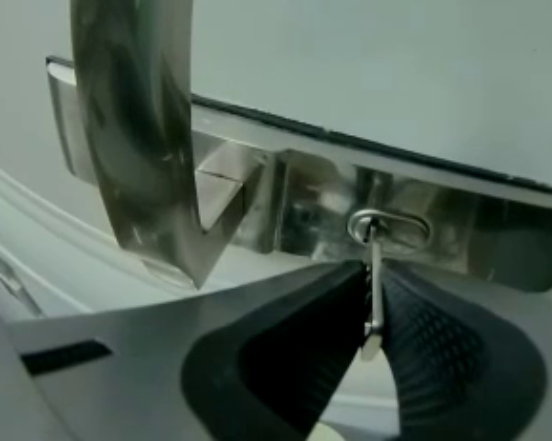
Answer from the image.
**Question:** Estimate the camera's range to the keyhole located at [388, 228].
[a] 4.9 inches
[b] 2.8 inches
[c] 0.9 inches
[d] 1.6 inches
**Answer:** a

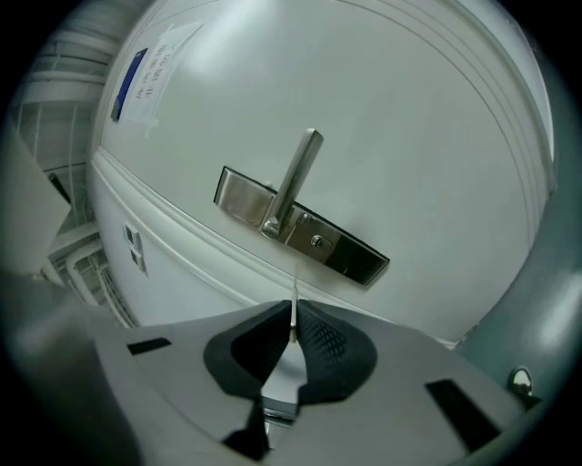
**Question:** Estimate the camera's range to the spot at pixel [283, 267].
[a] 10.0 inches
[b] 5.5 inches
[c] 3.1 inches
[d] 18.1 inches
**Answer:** a

